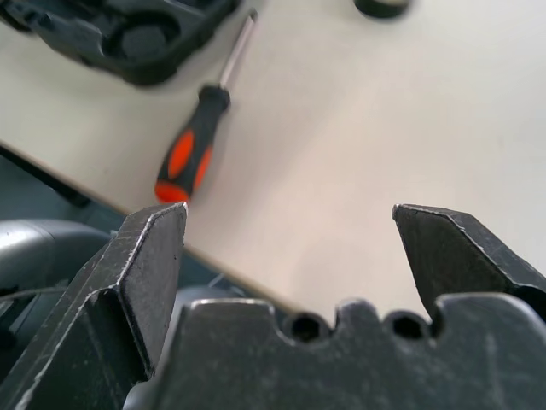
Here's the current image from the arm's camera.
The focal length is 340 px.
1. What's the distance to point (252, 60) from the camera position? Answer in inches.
10.0 in
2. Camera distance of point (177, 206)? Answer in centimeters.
9.6 cm
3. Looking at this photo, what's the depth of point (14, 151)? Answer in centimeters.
23.4 cm
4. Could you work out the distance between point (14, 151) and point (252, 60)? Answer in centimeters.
18.1 cm
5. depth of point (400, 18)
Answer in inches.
10.6 in
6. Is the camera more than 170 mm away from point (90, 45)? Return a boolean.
True
